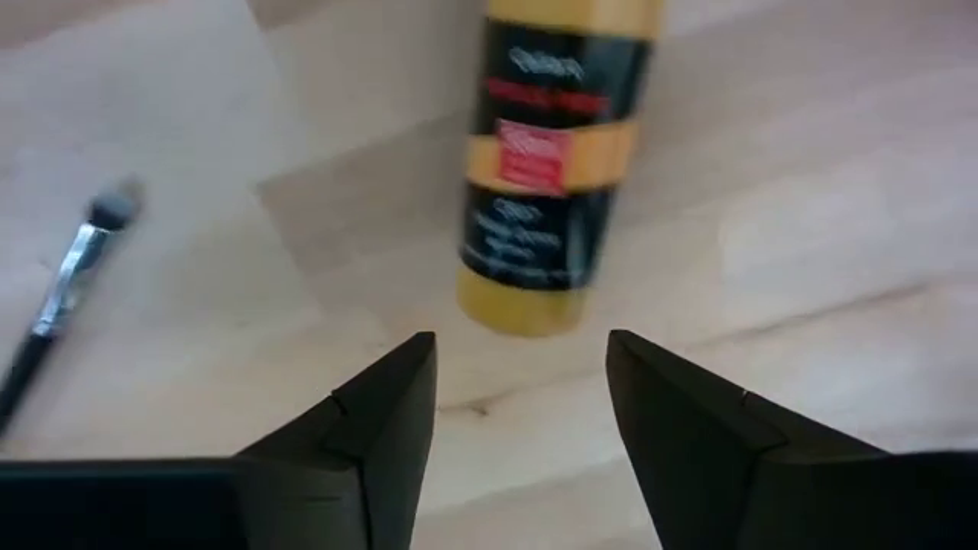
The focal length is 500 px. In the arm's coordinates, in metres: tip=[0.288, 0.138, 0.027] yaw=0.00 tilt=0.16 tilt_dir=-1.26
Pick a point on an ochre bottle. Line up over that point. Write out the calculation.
Ochre bottle: at (569, 46)
Where the gripper would land: (531, 342)
Gap right in the image ≈ 0.004 m
Gap up in the image ≈ 0.062 m
Image right, in the arm's axes = (cos(yaw), sin(yaw)) = (cos(0.00), sin(0.00)) = (1.000, 0.000)
Image up, in the arm's axes = (-sin(yaw), cos(yaw)) = (0.000, 1.000)
Move = gap right * image right + gap up * image up = 0.004 * (1.000, 0.000) + 0.062 * (0.000, 1.000) = (0.004, 0.062) m
Target = tip + move = (0.288, 0.138) + (0.004, 0.062) = (0.292, 0.200) m
Length of the move = sqrt(0.004^2 + 0.062^2) = 0.062 m
Lined up to begin with (within 0.02 m)? 0.062 >= 0.02, so no
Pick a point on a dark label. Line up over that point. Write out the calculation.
Dark label: at (531, 245)
Where the gripper would land: (531, 342)
Gap right in the image ≈ -0.002 m
Gap up in the image ≈ 0.025 m
Image right, in the arm's axes = (cos(yaw), sin(yaw)) = (cos(0.00), sin(0.00)) = (1.000, 0.000)
Image up, in the arm's axes = (-sin(yaw), cos(yaw)) = (0.000, 1.000)
Move = gap right * image right + gap up * image up = -0.002 * (1.000, 0.000) + 0.025 * (0.000, 1.000) = (-0.002, 0.025) m
Target = tip + move = (0.288, 0.138) + (-0.002, 0.025) = (0.286, 0.163) m
Length of the move = sqrt((-0.002)^2 + 0.025^2) = 0.025 m
Lined up to begin with (within 0.02 m)? 0.025 >= 0.02, so no
